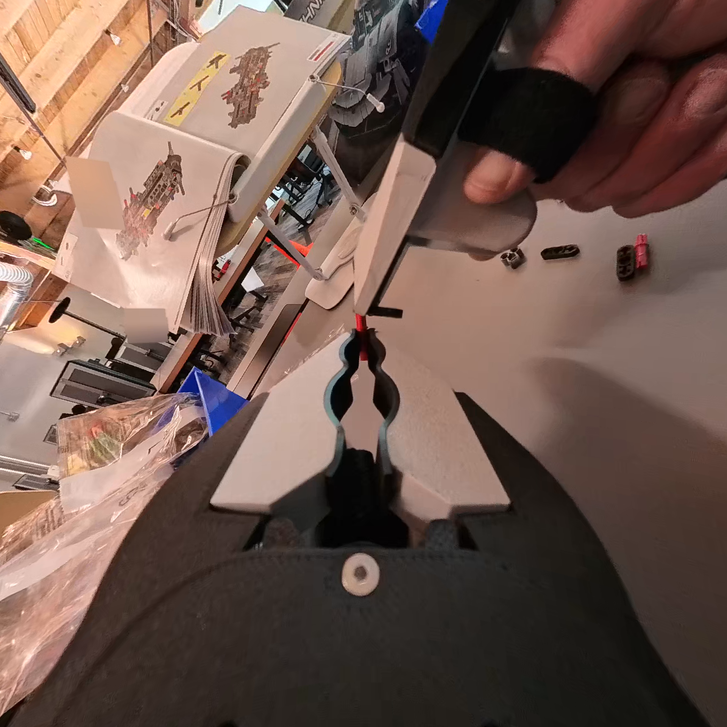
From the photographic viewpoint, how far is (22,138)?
4160 mm

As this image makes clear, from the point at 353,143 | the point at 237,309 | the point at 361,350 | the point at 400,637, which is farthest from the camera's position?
the point at 237,309

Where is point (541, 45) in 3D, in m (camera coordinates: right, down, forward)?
(0.052, -0.092, 0.088)

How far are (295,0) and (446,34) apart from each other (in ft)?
2.190

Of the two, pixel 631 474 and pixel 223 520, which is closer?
pixel 223 520

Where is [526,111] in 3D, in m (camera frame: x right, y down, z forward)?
(0.049, -0.075, 0.091)

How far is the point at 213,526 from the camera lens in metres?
0.060

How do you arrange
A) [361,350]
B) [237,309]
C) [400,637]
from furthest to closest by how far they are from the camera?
1. [237,309]
2. [361,350]
3. [400,637]

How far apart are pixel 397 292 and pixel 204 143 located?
0.921ft

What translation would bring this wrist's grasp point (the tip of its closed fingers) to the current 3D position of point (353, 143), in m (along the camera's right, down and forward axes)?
(-0.020, -0.434, 0.472)

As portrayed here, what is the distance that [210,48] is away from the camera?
42.8 cm

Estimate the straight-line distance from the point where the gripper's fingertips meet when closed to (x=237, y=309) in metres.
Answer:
5.190

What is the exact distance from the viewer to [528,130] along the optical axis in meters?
0.093

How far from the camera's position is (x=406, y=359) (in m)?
0.110

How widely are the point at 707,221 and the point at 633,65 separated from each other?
0.115 m

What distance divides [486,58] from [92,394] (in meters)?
1.721

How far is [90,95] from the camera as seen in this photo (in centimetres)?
462.3

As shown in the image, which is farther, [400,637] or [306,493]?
[306,493]

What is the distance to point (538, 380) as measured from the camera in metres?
0.182

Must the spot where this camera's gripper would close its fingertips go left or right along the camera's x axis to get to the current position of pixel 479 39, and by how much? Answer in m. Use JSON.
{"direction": "right", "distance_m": 0.032}

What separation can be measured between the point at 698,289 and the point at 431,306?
171 mm

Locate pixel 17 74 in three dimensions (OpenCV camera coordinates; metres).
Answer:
(-4.059, -3.392, 3.583)

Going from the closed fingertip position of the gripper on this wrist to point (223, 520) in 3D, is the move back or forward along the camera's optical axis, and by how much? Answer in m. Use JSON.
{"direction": "back", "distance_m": 0.091}

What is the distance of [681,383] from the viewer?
135mm

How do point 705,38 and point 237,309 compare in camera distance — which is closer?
point 705,38

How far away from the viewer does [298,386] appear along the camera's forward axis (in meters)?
0.097

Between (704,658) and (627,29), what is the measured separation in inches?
7.48
